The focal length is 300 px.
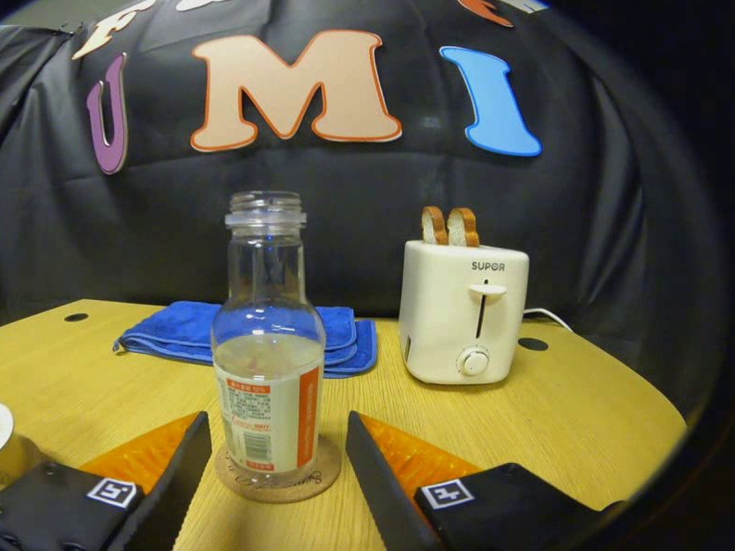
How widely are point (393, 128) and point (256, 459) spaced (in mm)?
522

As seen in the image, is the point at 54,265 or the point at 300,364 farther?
the point at 54,265

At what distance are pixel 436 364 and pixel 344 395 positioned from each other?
0.10m

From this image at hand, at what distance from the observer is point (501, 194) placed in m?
0.48

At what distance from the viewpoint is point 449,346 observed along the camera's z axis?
0.29 meters

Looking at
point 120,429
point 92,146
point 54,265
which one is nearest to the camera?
point 120,429

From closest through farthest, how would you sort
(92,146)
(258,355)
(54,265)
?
1. (258,355)
2. (92,146)
3. (54,265)

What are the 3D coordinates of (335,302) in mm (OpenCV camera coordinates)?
(-57, 54, 523)

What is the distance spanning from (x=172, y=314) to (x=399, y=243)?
405 mm

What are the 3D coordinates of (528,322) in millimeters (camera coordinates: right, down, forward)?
(345, 100, 545)

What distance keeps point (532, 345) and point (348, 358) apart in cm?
31.6

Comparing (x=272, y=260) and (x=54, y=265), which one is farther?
(x=54, y=265)

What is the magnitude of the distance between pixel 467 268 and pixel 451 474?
217 millimetres

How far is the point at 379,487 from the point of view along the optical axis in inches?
3.36

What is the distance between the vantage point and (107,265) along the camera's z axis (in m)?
0.48

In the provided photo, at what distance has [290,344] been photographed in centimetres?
12.4

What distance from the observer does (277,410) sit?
0.399 ft

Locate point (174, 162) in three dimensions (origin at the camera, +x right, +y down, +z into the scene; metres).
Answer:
(-0.344, -0.256, 0.435)

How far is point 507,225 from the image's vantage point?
1.637 feet

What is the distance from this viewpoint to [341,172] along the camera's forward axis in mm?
462

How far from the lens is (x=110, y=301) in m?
0.51

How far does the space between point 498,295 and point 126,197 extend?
0.67m

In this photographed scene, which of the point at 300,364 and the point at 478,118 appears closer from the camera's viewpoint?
the point at 300,364
